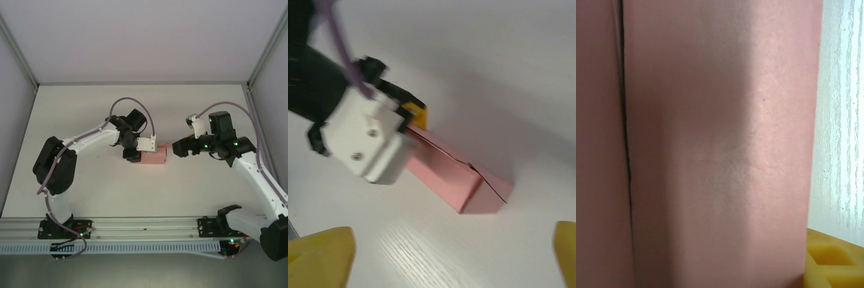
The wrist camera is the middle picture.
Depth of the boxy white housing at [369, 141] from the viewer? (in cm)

16.4 centimeters

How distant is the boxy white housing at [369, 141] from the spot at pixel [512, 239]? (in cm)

19.7 centimeters

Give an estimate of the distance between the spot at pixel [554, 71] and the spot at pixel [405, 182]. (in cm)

26.0 centimeters

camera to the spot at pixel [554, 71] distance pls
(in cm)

30.1 centimeters

